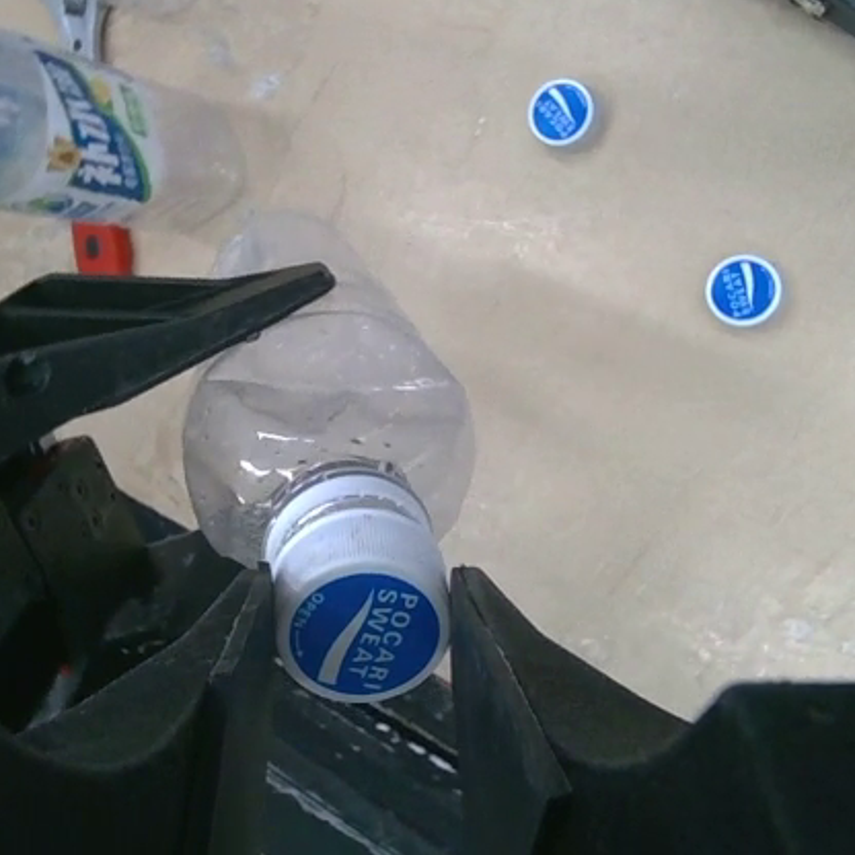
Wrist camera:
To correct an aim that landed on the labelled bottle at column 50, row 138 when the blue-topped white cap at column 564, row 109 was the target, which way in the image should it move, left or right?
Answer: right
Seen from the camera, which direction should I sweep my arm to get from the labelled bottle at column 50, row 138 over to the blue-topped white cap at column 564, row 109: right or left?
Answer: right
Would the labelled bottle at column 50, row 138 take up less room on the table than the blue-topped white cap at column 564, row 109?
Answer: no
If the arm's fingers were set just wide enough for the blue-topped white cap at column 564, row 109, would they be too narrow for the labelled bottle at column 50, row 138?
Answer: yes
